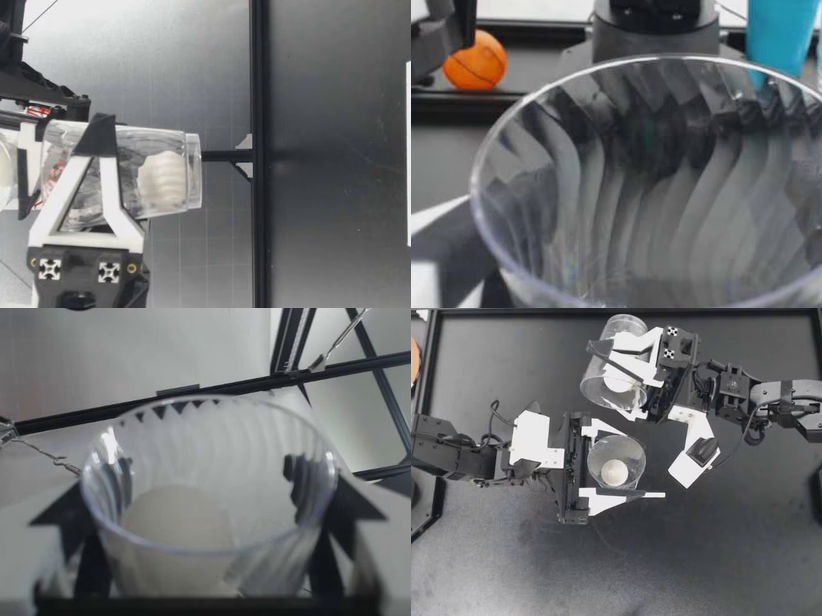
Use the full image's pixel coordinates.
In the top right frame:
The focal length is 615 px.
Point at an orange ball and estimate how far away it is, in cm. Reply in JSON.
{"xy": [476, 60], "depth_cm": 59.9}
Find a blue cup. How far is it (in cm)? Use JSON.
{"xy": [782, 12], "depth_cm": 62.1}
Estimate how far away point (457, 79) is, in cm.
60.1
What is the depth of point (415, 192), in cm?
49.7
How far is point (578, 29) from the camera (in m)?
0.728
